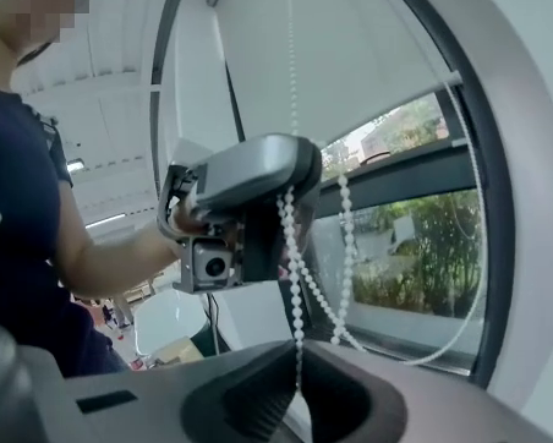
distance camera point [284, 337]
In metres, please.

0.752 m

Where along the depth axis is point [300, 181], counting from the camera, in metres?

0.092 m

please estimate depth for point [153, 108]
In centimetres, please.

186.6 cm

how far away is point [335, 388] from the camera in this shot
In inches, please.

2.4 in

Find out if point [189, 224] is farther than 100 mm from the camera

yes

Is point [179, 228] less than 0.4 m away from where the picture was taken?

yes

